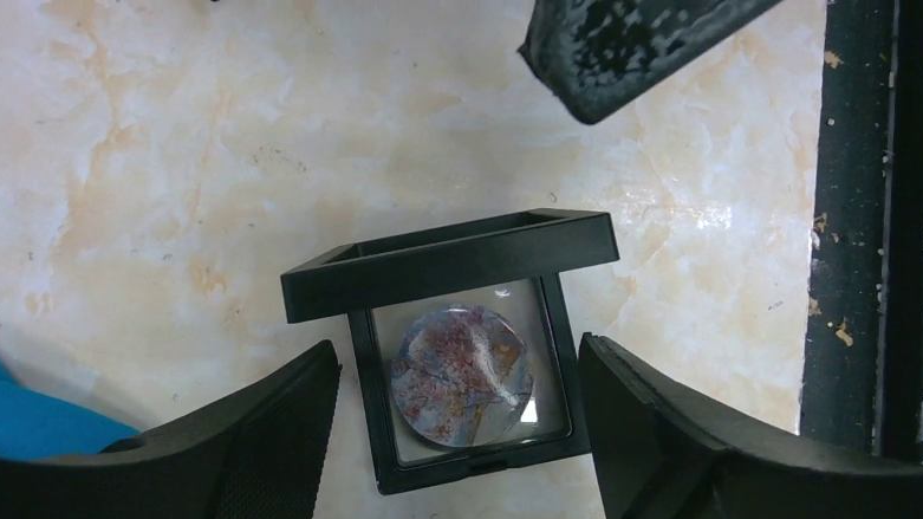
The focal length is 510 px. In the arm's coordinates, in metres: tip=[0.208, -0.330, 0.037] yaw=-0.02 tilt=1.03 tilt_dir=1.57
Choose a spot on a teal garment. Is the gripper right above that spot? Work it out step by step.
Teal garment: pixel (19, 425)
Going straight down, the gripper lands at: (465, 350)
Gap right in the picture ≈ -0.128 m
Gap up in the picture ≈ -0.023 m
Picture right, in the arm's axes = (cos(yaw), sin(yaw)) = (cos(-0.02), sin(-0.02)) = (1.000, -0.020)
Picture up, in the arm's axes = (-sin(yaw), cos(yaw)) = (0.020, 1.000)
Move = gap right * picture right + gap up * picture up = -0.128 * (1.000, -0.020) + (-0.023) * (0.020, 1.000) = (-0.128, -0.020) m
Goal = tip + move = (0.208, -0.330) + (-0.128, -0.020) = (0.080, -0.350) m
Distance to move = sqrt((-0.128)^2 + (-0.020)^2) = 0.130 m
Lined up (within 0.02 m)? 0.130 >= 0.02, so no
